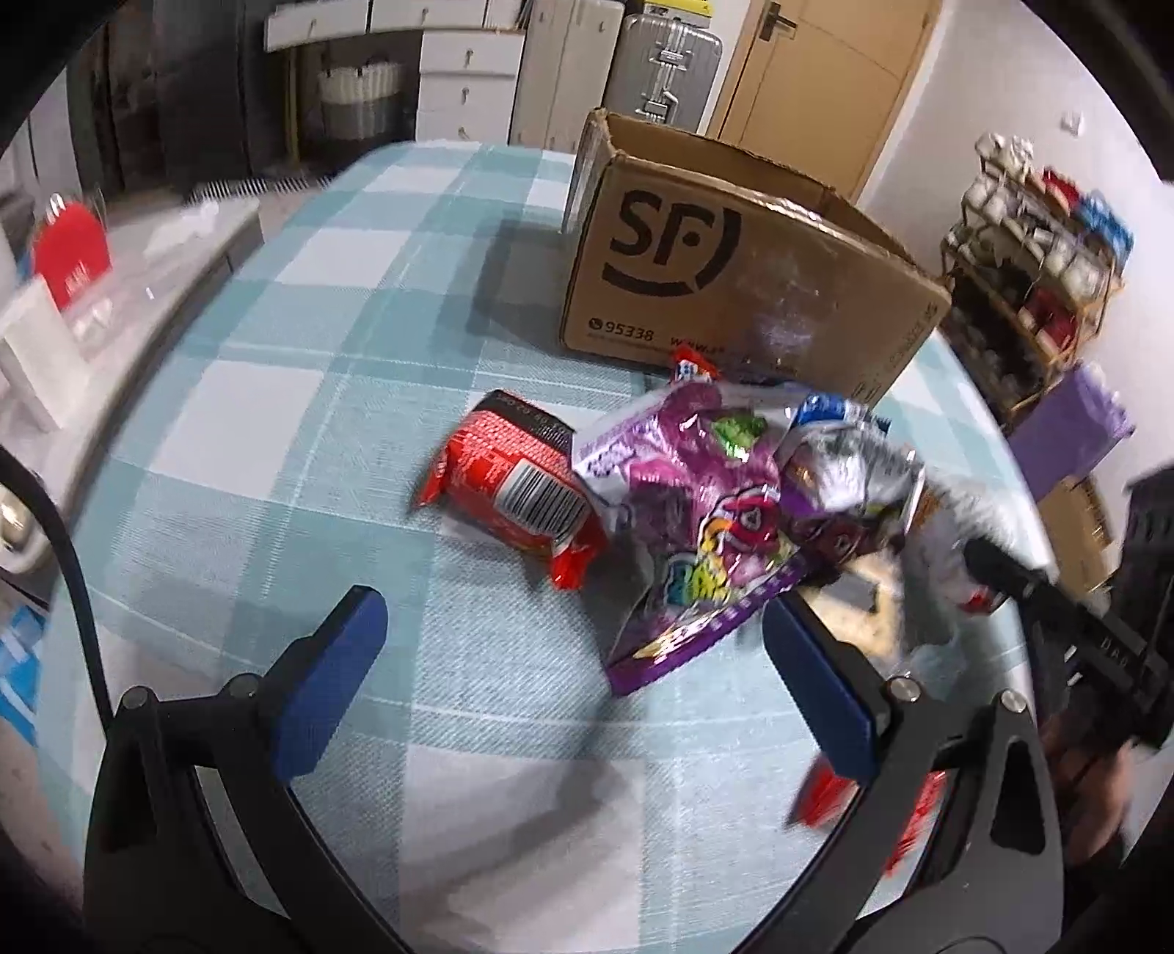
Question: How wide does the barcode measure?
Answer: 23mm

Question: Actual length of the barcode, please.
Answer: 34mm

Question: Could you check which is nearer to the camera, the barcode or the SF cardboard box at (703, 243)?
Answer: the barcode

Question: Between the barcode at (532, 498) and the SF cardboard box at (703, 243), how far is it?
Answer: 157mm

